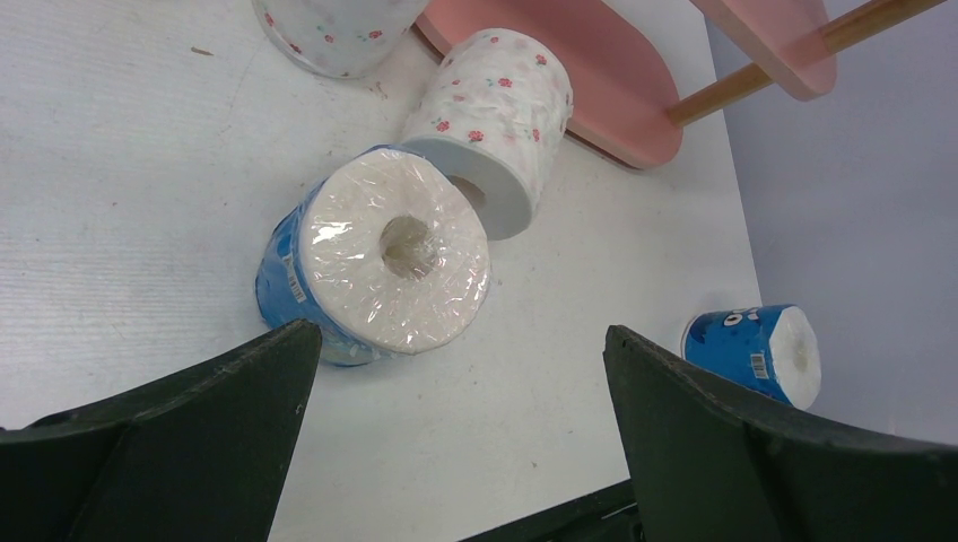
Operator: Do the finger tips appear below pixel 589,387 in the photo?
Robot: no
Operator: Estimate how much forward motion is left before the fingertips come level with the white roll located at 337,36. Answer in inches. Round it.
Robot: 10
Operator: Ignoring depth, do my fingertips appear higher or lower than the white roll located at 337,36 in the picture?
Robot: lower
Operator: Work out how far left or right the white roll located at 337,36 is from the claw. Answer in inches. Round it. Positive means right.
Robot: -4
